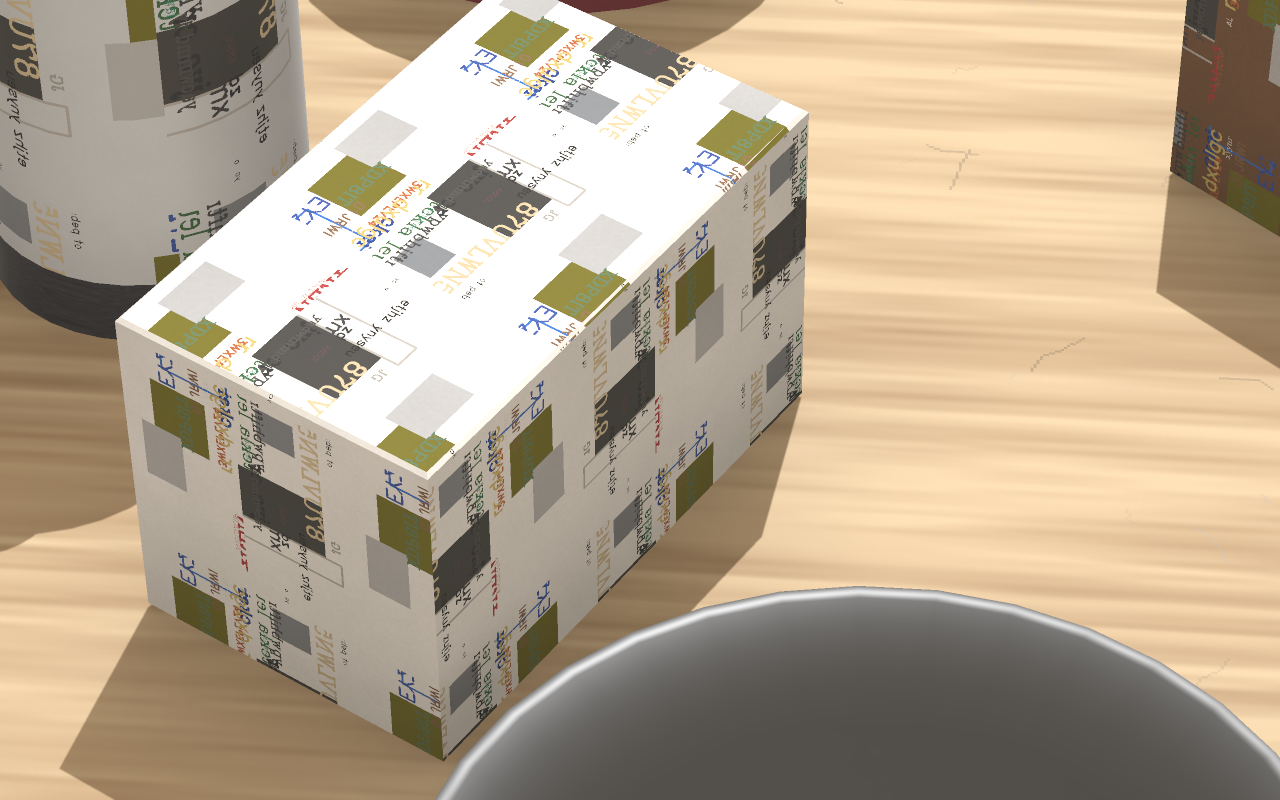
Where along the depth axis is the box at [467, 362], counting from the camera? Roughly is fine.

about 79 cm

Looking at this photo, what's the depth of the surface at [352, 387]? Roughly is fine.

about 78 cm

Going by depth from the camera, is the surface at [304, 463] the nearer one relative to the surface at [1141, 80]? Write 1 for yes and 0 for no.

1

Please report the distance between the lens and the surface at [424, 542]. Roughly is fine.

about 78 cm

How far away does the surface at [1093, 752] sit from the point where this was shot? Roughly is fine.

about 80 cm

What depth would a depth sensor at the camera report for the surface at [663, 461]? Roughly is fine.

about 85 cm

